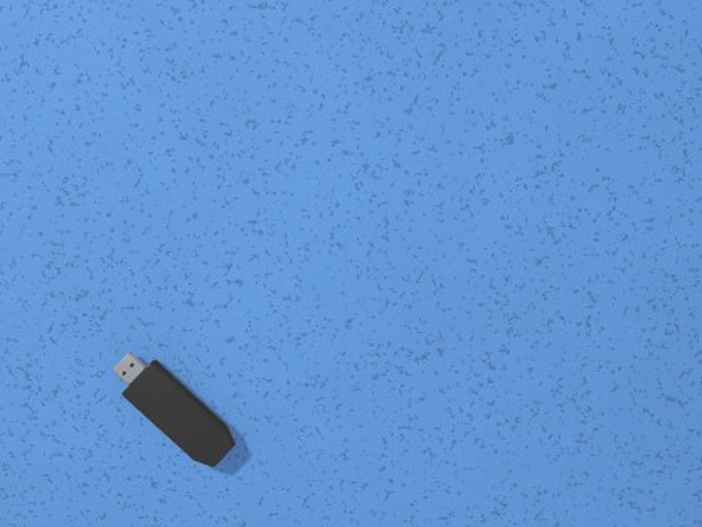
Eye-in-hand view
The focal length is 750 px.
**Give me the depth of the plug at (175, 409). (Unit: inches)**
9.0 inches.

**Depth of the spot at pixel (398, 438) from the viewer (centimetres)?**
23.5 centimetres.

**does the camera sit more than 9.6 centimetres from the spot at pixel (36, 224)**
Yep.

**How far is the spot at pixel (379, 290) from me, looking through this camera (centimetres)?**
23.1 centimetres.

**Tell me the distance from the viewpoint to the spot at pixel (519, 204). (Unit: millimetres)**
228 millimetres.

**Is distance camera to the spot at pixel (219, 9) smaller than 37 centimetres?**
Yep.

